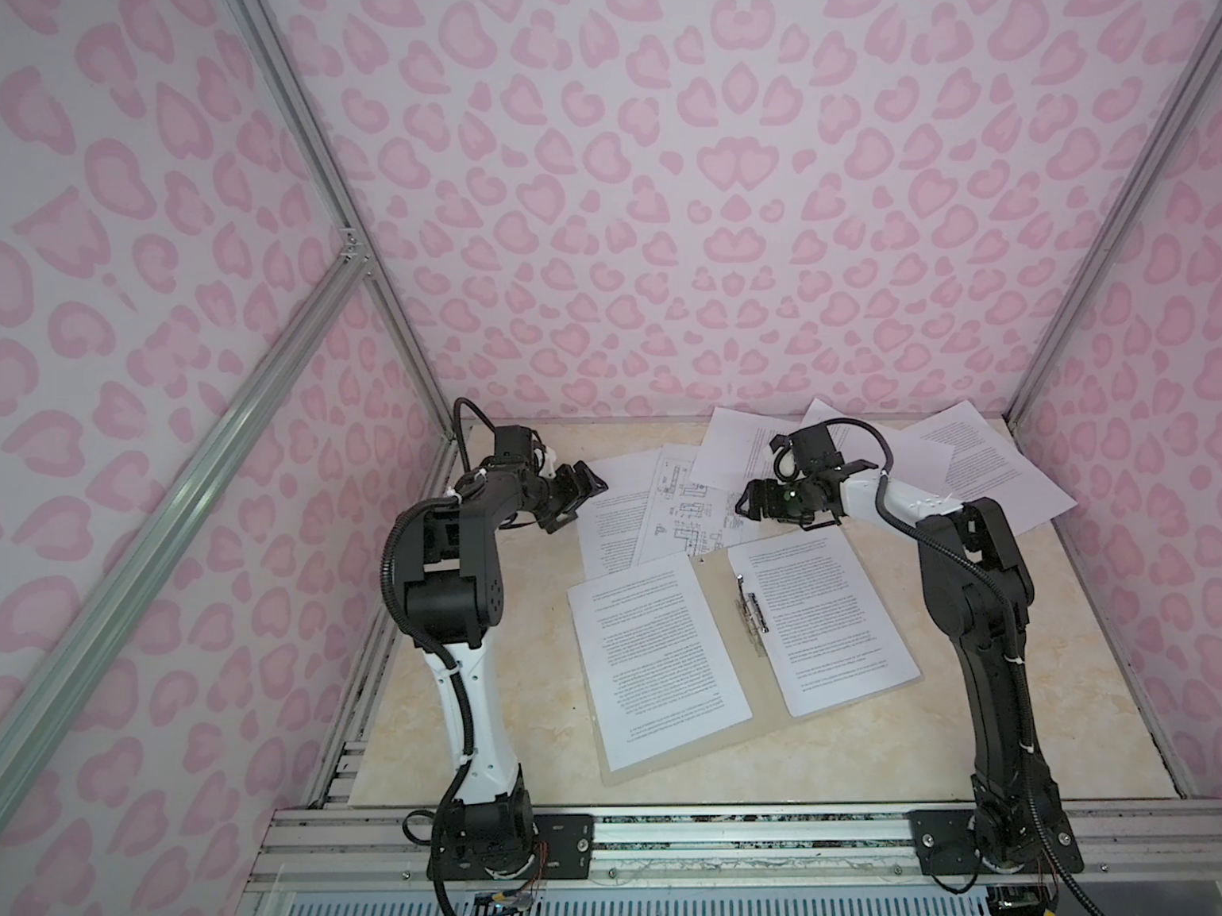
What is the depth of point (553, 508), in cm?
94.4
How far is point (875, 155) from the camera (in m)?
0.882
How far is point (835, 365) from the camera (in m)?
1.170
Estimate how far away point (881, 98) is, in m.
0.826
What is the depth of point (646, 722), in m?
0.849
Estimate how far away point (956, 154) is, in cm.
87.7
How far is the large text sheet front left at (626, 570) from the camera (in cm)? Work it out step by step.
True size ≈ 20.7 cm
Endpoints: (566, 589), (685, 552)
Size in the image = √((685 - 566)² + (589 - 552)²) = 125 px
Focal length ≈ 590 px
Depth = focal length × true size / size in the image = 590 × 20.7 / 125 = 97.7 cm
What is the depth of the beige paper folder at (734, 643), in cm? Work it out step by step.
True size ≈ 30.5 cm
Endpoints: (704, 551), (763, 735)
Size in the image = √((763 - 704)² + (735 - 551)²) = 193 px
Depth = focal length × true size / size in the image = 590 × 30.5 / 193 = 93.2 cm
